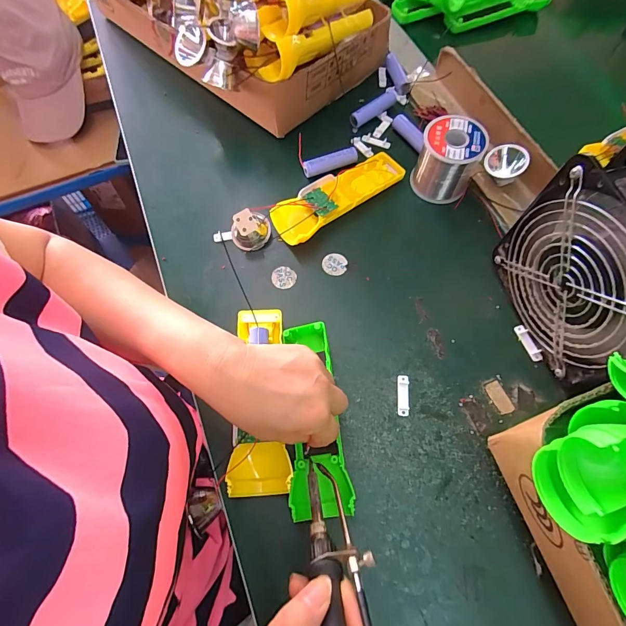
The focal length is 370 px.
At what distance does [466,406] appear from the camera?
1.100 ft

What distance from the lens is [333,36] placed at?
415 millimetres

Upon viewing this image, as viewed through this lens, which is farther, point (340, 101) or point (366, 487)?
point (340, 101)

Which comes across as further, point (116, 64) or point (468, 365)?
point (116, 64)

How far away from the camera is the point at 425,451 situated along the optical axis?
322 millimetres

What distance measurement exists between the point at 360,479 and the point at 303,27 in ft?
1.580

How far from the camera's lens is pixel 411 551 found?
0.293 meters

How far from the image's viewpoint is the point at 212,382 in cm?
24.4

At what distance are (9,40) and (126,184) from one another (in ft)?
1.647

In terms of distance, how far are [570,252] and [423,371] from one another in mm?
154

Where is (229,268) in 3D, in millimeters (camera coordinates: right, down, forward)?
(-91, -49, 402)

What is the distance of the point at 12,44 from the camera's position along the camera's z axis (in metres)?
0.626

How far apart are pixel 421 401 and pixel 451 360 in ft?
0.168

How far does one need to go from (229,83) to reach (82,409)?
0.391 metres

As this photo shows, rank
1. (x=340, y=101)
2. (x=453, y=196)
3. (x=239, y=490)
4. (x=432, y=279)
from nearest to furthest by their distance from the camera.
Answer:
(x=239, y=490), (x=432, y=279), (x=453, y=196), (x=340, y=101)

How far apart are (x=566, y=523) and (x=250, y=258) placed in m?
0.344

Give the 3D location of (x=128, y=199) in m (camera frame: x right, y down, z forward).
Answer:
(-0.580, -0.357, 1.154)

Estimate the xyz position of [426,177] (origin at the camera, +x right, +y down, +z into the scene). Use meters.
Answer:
(0.128, -0.153, 0.416)

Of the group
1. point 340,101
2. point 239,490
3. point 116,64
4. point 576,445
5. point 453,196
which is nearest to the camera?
point 576,445

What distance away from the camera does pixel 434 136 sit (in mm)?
385

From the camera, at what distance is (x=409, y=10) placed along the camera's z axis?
1.870 ft

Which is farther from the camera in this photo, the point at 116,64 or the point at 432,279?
the point at 116,64

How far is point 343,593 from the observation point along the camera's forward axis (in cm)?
21.2
